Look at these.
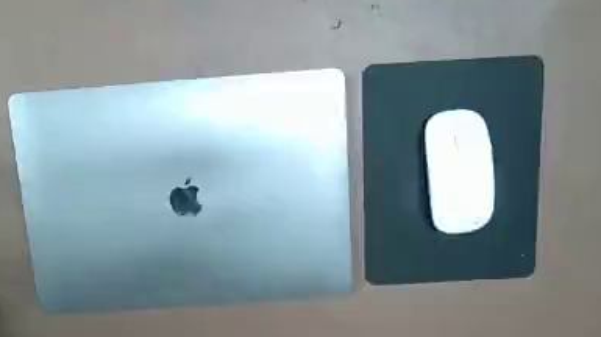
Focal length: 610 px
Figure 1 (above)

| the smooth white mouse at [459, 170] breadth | 60 mm. |
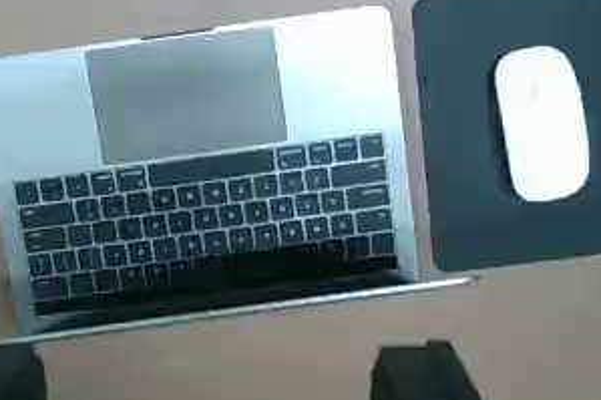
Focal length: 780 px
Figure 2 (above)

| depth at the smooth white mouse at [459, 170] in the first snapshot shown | 538 mm. |
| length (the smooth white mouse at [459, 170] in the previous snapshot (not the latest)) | 112 mm. |
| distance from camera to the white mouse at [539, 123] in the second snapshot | 550 mm. |
